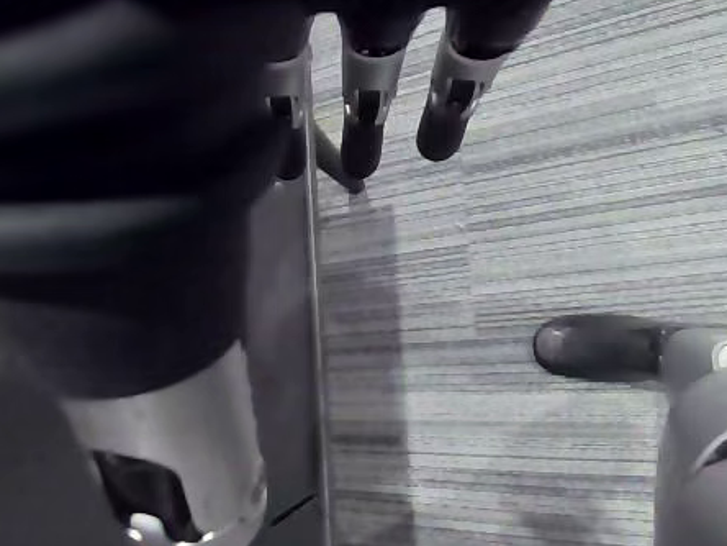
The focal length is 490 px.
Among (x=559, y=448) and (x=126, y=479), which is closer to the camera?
(x=126, y=479)

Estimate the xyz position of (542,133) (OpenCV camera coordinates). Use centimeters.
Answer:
(19.5, -15.3, 58.5)

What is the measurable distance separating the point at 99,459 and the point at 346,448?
0.593 m

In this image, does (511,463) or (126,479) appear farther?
(511,463)

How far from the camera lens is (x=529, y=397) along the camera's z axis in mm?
554

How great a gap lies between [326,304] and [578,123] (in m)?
0.350

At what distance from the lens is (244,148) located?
0.052 meters

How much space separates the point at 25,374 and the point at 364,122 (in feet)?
0.455

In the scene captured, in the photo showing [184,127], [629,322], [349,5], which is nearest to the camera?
[184,127]

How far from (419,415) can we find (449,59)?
518 millimetres

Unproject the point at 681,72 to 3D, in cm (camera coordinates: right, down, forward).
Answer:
(31.7, -20.0, 55.2)

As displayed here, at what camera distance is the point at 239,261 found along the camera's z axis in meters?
0.060

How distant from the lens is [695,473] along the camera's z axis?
0.187 m

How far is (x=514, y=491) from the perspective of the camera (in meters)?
0.547

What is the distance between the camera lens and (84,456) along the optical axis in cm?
16.6

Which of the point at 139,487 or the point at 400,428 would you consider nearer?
the point at 139,487

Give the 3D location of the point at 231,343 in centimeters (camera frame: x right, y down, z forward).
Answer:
(-1.7, 0.9, 6.2)

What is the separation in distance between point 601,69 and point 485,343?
0.317 m

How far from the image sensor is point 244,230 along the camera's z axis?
0.060m

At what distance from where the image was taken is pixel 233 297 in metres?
0.060

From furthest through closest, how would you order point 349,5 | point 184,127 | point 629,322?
point 629,322
point 349,5
point 184,127

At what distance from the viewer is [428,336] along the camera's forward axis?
0.598 m

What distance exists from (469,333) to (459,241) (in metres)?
0.107
